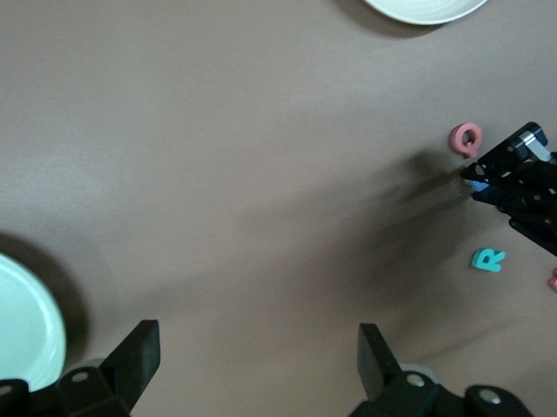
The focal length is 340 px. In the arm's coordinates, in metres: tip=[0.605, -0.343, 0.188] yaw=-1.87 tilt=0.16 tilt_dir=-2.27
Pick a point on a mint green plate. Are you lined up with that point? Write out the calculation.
Mint green plate: at (31, 325)
Where the gripper would land: (243, 244)
Offset right in the image ≈ -0.210 m
Offset up in the image ≈ -0.069 m
Image right, in the arm's axes = (cos(yaw), sin(yaw)) = (cos(-1.87), sin(-1.87)) = (-0.295, -0.956)
Image up, in the arm's axes = (-sin(yaw), cos(yaw)) = (0.956, -0.295)
Move = offset right × image right + offset up × image up = -0.210 × (-0.295, -0.956) + (-0.069) × (0.956, -0.295) = (-0.004, 0.221) m
Goal = tip + move = (0.605, -0.343) + (-0.004, 0.221) = (0.601, -0.122) m
Distance to move = √((-0.004)² + 0.221²) = 0.221 m
Lined up (within 0.02 m)? 0.221 ≥ 0.02, so no
